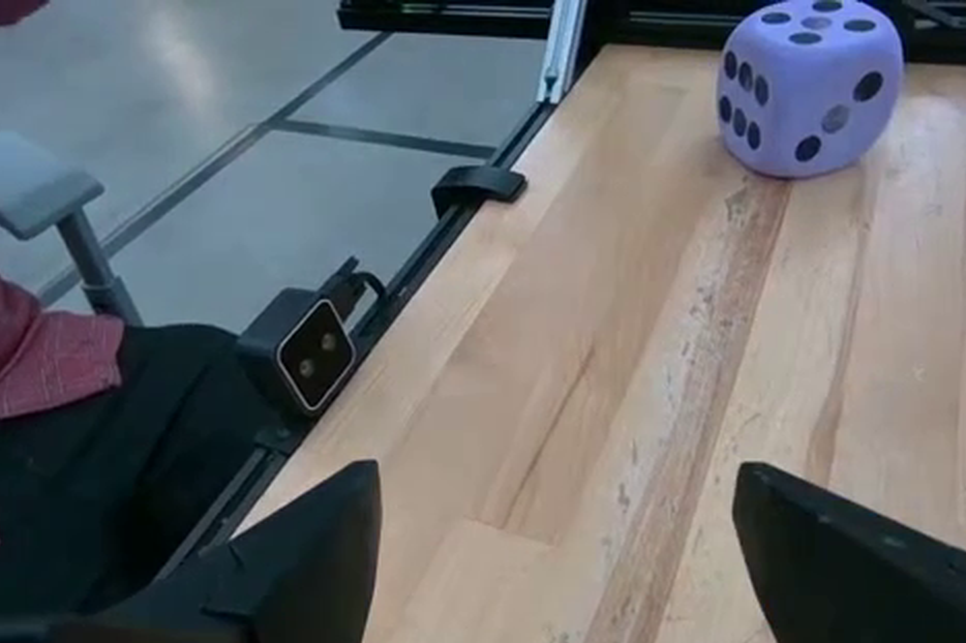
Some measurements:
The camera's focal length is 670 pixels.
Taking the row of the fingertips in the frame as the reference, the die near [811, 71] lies above it.
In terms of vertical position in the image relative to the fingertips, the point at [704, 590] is further down.
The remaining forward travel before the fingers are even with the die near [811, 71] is 30.6 centimetres.
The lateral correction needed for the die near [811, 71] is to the right.
